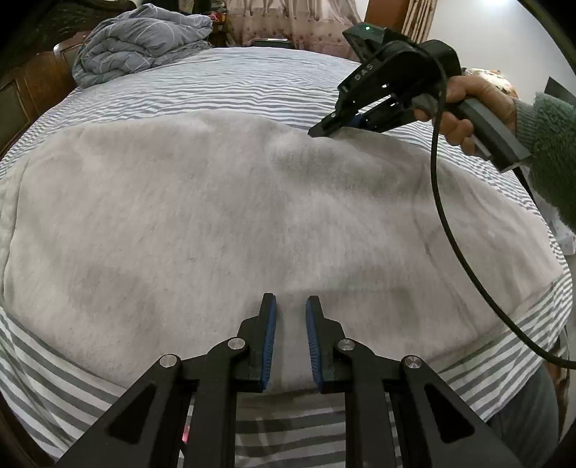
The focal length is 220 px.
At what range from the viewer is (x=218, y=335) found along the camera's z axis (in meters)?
0.107

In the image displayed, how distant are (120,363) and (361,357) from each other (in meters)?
0.128

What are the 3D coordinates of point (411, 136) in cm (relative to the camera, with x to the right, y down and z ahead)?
(21.7, -17.4, 31.9)

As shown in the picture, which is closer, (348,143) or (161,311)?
(161,311)

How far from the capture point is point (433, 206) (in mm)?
197

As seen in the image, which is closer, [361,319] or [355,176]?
[361,319]

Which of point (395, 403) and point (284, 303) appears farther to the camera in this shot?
point (284, 303)

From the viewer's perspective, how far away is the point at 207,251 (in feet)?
0.439

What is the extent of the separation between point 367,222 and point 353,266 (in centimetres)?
4.4

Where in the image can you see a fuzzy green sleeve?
(551,151)

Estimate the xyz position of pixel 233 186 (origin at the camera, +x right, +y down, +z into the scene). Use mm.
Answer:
(-41, -36, 160)

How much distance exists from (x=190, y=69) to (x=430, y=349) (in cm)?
76.1

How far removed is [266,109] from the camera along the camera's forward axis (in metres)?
0.284

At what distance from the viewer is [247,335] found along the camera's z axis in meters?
0.087

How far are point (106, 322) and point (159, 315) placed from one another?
4.0 cm

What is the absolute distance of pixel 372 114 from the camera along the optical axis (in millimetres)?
204

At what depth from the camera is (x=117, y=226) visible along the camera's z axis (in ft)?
0.427

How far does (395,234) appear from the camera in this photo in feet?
0.549
